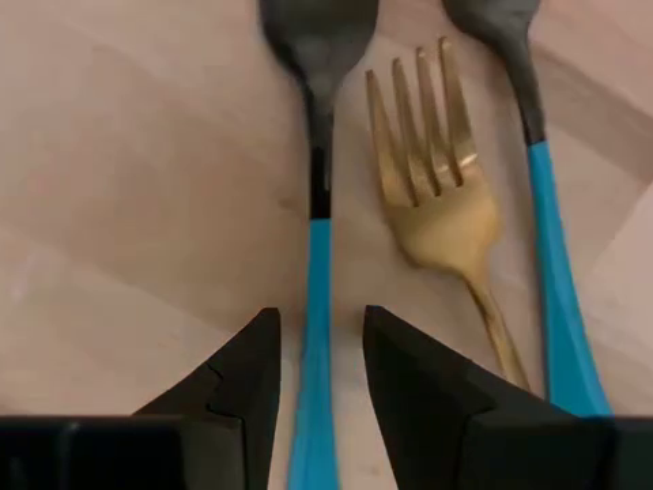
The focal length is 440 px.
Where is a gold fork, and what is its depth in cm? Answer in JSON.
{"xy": [449, 204], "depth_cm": 10.2}
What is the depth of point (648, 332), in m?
0.11
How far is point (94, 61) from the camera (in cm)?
9.4
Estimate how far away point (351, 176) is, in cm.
10.1
